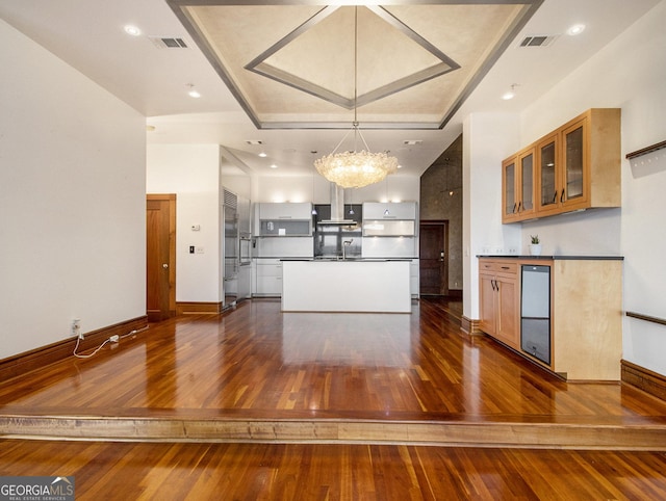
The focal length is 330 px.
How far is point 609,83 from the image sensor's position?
2.94 metres

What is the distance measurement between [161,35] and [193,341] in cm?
319

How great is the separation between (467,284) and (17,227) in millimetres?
4912

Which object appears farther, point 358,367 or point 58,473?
point 358,367

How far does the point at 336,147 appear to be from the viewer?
18.9 feet

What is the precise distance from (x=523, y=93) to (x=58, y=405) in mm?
5300

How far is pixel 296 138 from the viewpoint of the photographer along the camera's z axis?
540cm

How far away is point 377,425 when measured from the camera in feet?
6.62

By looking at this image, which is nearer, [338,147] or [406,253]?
[338,147]

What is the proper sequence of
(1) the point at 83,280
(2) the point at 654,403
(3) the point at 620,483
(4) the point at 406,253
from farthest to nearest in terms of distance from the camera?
(4) the point at 406,253
(1) the point at 83,280
(2) the point at 654,403
(3) the point at 620,483

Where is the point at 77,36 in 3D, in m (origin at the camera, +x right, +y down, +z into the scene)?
(-2.24, -1.88, 2.87)

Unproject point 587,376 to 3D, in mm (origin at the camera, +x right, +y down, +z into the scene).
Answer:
(2131, 1059, 2734)

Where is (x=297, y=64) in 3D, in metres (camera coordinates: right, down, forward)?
(-0.41, -2.13, 3.74)

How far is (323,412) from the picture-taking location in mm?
2137

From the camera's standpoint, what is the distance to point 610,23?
8.76 feet

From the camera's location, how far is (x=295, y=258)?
8.14 m

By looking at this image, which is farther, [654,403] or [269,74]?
[269,74]

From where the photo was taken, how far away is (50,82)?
10.2 feet

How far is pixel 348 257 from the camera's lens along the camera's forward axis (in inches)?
329

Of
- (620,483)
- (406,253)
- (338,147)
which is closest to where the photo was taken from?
(620,483)

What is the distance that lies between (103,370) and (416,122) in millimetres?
4896

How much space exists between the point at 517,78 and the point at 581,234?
1.78m

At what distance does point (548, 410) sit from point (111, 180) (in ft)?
16.1
